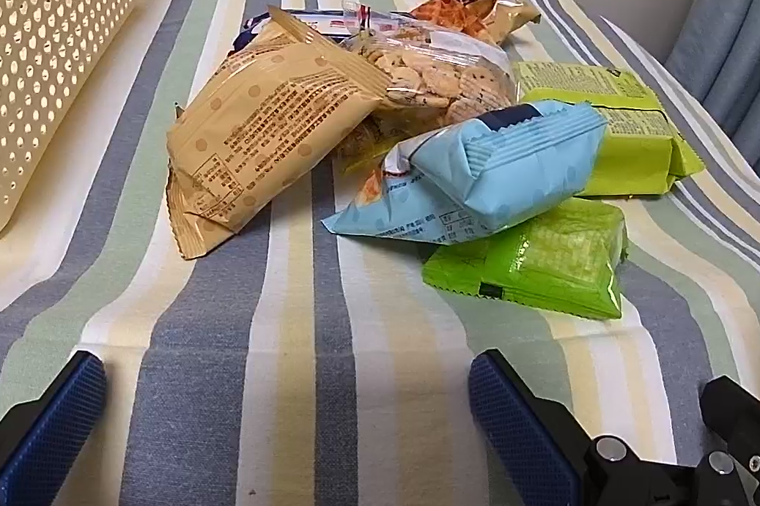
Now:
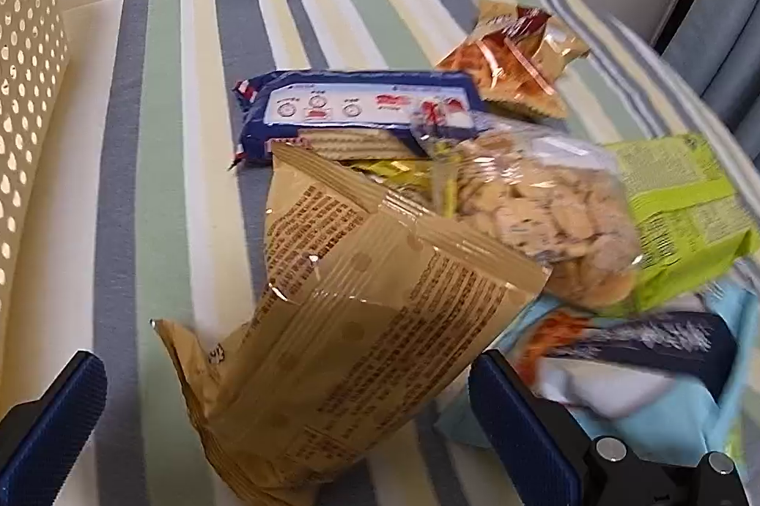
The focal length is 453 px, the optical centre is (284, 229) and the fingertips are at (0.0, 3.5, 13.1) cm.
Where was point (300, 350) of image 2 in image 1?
[224, 98]
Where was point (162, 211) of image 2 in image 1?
[177, 86]
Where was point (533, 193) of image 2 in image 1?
[413, 63]
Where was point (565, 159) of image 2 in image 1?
[453, 46]
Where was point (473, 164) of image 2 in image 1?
[377, 42]
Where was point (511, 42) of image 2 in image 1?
[457, 0]
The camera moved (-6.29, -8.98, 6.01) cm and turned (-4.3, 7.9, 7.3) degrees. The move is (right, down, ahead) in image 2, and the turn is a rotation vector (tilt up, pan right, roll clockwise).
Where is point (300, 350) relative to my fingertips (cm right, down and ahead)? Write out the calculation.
Match in image 1: (224, 98)
Lens distortion: small
With the camera's turn undone = (224, 98) rotated by (4.3, -7.9, -7.3) degrees = (137, 69)
Parallax in y = 69 - 350 = -281 px
Pixels from centre = 69 - 229 = -160 px
Depth = (focal length * move down - pixels from centre * move ahead) / parallax = (453 * (-8.98) - (-160) * 6.01) / (-281) = (-4067.94 - (-961.6)) / (-281) = -3106.34 / (-281) = 11.1 cm
Right of the camera = (x - centre x) * depth / focal length = (300 - 284) * 11.1 / 453 = 0.4 cm
Down from the camera = (y - centre y) * depth / focal length = (350 - 229) * 11.1 / 453 = 3.0 cm
Offset = (right, down, depth) - fingertips = (0.4, 3.0, 11.1) - (0.0, 3.5, 13.1) = (0.4, -0.5, -2.0) cm
Would the fingertips close on that exact spot? yes
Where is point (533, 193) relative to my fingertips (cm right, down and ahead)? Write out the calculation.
Match in image 1: (413, 63)
Lens distortion: too large to triangulate
Estimated depth: about 13.7 cm
Right of the camera: about 8.5 cm
Down from the camera: about -1.2 cm
Offset = (right, down, depth) - fingertips = (8.5, -1.2, 13.7) - (0.0, 3.5, 13.1) = (8.5, -4.7, 0.6) cm
Would the fingertips close on that exact spot? no
